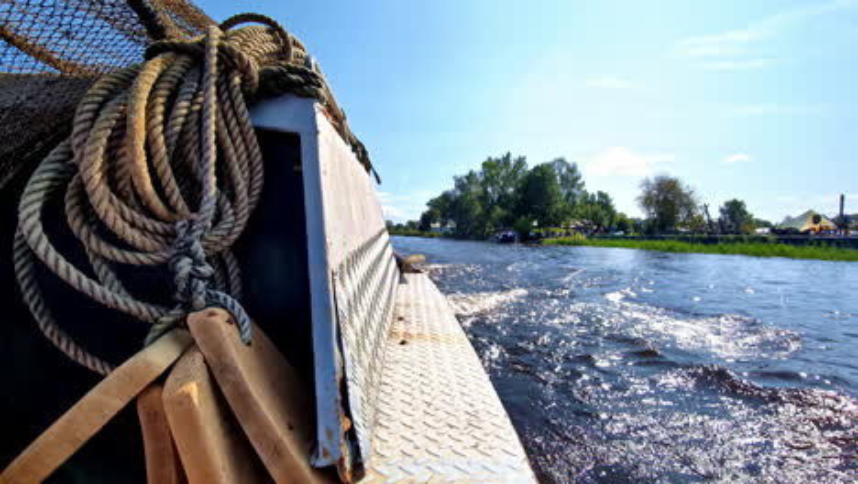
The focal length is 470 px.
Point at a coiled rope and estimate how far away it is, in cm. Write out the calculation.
Location: (164, 176)
Edges: (46, 334), (277, 26)
Span in the image = sqrt((277 - 46)^2 + (334 - 26)^2) = 385 px
Actual span ≈ 71.2 cm
Depth = focal length * actual span / span in the image = 470 * 71.2 / 385 = 86.9 cm
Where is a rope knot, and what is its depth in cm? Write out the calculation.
Location: (197, 283)
Edges: (178, 222), (246, 343)
Span in the image = sqrt((246 - 178)^2 + (343 - 222)^2) = 139 px
Actual span ≈ 23.9 cm
Depth = focal length * actual span / span in the image = 470 * 23.9 / 139 = 80.8 cm
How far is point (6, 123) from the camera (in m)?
1.18
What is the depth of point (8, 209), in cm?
100.1
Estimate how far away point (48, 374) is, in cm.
97.1
